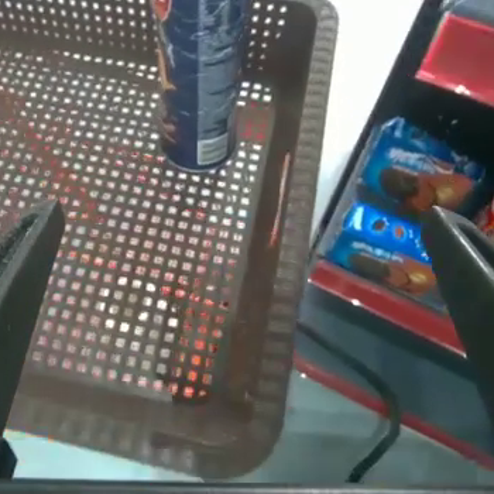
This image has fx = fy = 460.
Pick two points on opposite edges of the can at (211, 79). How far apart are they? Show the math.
True span ≈ 5.0 cm
Edge pixels: (160, 79), (240, 79)
Apparent span = 240 - 160 = 80 px
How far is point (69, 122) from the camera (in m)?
0.39
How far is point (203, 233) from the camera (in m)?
0.35
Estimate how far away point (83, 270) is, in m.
0.34
